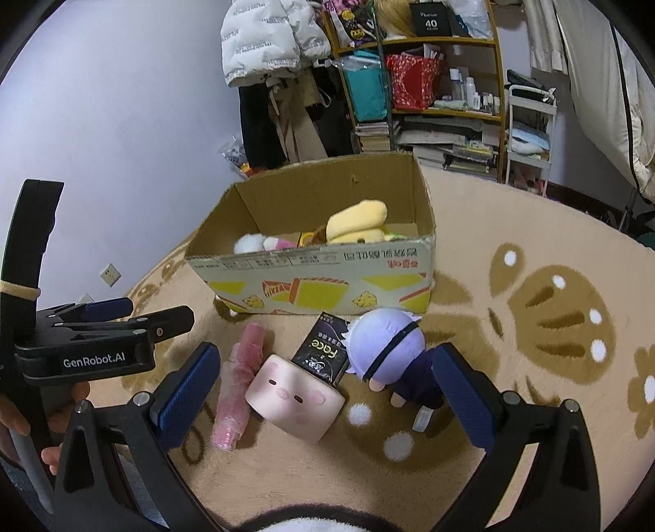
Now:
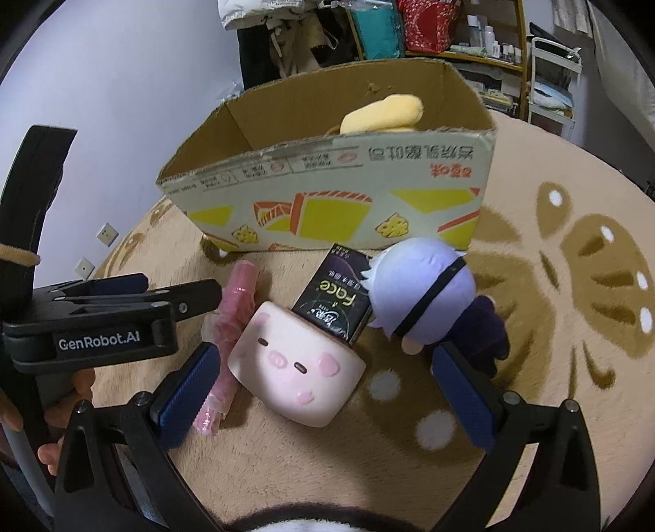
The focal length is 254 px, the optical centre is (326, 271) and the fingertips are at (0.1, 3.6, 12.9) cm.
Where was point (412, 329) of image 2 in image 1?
[375, 373]
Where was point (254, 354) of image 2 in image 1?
[265, 390]
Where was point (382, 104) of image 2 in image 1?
[357, 209]
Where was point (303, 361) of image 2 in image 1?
[300, 395]
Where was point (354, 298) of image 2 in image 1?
[336, 353]
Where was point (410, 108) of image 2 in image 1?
[377, 213]
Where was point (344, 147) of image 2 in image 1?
[327, 252]
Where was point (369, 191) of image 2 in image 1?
[346, 278]
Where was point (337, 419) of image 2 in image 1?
[325, 438]
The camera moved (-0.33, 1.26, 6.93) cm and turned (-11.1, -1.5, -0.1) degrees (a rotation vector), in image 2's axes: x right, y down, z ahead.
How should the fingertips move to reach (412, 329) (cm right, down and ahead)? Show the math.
In image 1: (375, 373)
Lens distortion: small
Without the rotation = (375, 373) rotated by (11.1, 1.5, 0.1) degrees = (379, 320)
Shift in x = 379 - 412 = -33 px
Pixels from centre = 379 - 326 = 53 px
Depth = (focal length * move right - pixels from centre * move ahead) / shift = (254 * (-0.33) - 53 * 6.93) / (-33) = (-83.82 - 367.29) / (-33) = -451.11 / (-33) = 13.7 cm
Right of the camera ~ 4.9 cm
Down from the camera ~ 3.3 cm
Offset = (right, down, depth) - fingertips = (4.9, 3.3, 13.7) - (0.1, 3.6, 12.9) = (4.8, -0.3, 0.8) cm
Would the fingertips close on that exact spot? maybe
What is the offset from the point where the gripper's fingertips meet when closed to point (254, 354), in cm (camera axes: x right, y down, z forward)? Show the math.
In image 1: (265, 390)
Lens distortion: too large to triangulate
Depth by eye ~ 13.3 cm
Right of the camera ~ -4.0 cm
Down from the camera ~ 4.6 cm
Offset = (right, down, depth) - fingertips = (-4.0, 4.6, 13.3) - (0.1, 3.6, 12.9) = (-4.1, 1.0, 0.4) cm
Would the fingertips close on that exact spot? maybe
